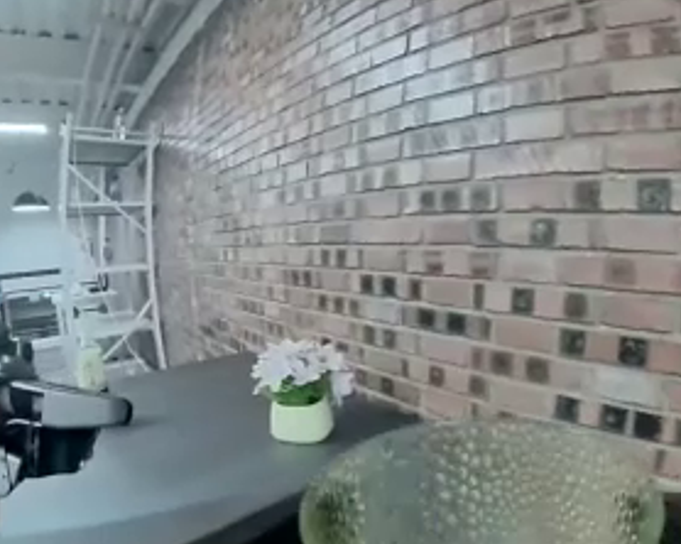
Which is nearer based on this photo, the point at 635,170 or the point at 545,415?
the point at 635,170

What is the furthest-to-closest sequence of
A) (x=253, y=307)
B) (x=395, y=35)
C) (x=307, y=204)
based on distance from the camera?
1. (x=253, y=307)
2. (x=307, y=204)
3. (x=395, y=35)

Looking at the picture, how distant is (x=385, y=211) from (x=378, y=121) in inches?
8.50

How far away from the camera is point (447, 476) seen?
0.088 meters

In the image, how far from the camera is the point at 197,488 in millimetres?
602

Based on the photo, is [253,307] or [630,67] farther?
[253,307]

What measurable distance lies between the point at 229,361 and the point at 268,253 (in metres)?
0.396

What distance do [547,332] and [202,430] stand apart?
29.99 inches

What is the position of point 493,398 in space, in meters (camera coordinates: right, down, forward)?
(0.277, 0.240, 0.627)

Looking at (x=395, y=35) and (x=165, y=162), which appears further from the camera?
(x=165, y=162)

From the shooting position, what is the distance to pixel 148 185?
2675mm

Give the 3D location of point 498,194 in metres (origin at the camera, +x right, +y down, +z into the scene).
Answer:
(0.267, -0.142, 0.603)

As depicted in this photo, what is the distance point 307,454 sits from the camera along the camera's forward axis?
2.263 ft

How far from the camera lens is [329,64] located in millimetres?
1004

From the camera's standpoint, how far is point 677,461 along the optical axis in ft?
1.155

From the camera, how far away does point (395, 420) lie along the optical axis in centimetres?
79.9

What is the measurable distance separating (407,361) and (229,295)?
1018 millimetres

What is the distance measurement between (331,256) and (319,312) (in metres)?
0.170

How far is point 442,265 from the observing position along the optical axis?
0.714m

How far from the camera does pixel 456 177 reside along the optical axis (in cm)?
67.6

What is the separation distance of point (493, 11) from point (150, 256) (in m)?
2.678

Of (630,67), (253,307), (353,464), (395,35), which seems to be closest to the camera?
(353,464)

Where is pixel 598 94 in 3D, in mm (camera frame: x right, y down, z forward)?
(371, -292, 448)
